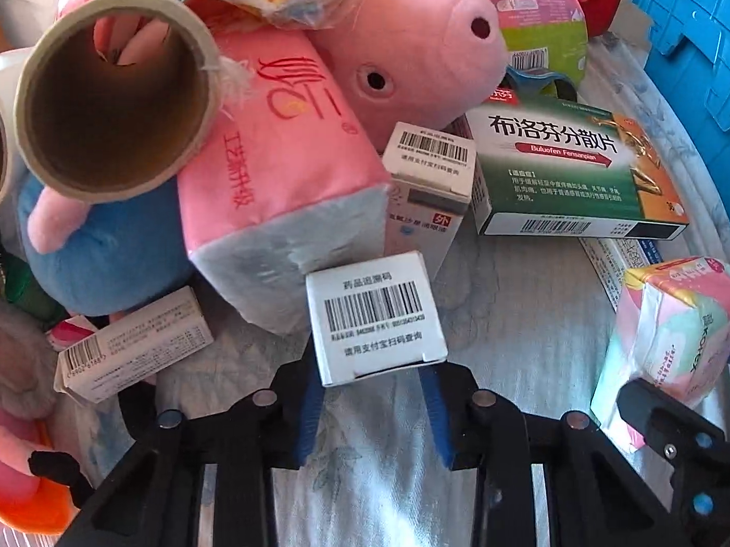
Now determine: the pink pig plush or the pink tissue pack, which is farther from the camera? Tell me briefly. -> The pink pig plush sits farther back.
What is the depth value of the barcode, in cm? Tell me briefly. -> The depth is 7.2 centimeters.
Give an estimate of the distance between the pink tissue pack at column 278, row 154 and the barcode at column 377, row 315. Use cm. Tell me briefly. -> That's roughly 4.1 centimeters.
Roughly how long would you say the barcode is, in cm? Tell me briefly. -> I'd guess 2.1 centimeters.
